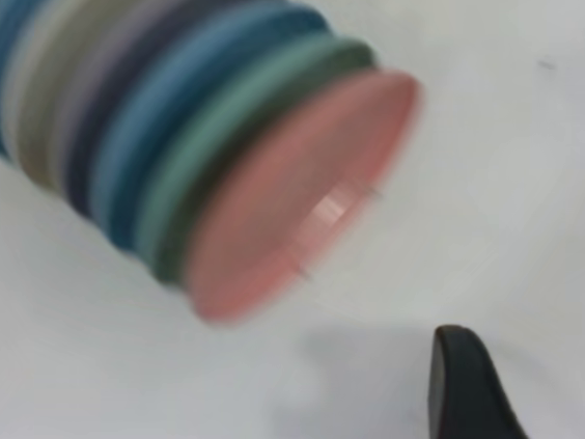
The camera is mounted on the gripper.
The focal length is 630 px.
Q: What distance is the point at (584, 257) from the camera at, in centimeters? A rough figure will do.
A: 47 cm or so.
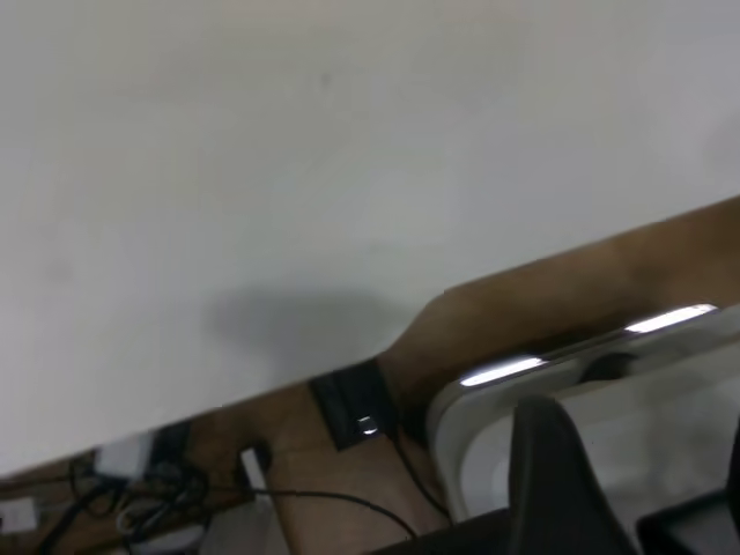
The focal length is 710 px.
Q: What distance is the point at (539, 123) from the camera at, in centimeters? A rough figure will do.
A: 41 cm or so.
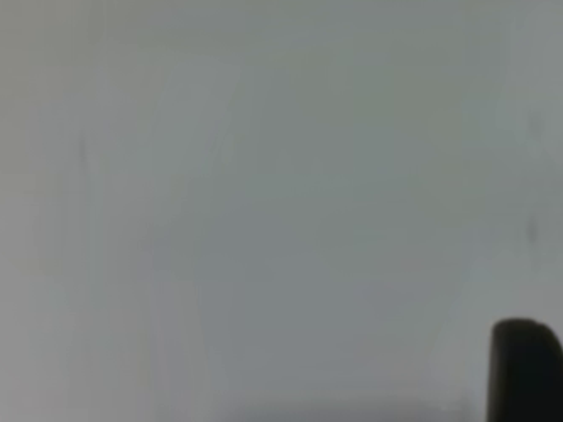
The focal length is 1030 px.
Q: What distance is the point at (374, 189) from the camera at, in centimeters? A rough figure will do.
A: 48 cm or so.
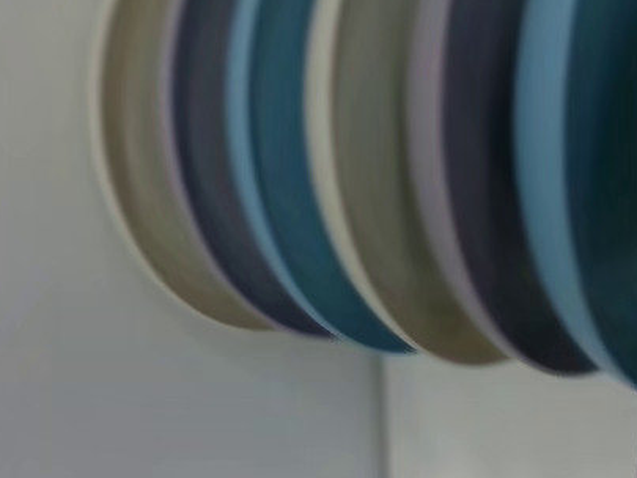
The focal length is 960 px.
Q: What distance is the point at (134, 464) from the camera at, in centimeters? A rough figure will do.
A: 49 cm or so.
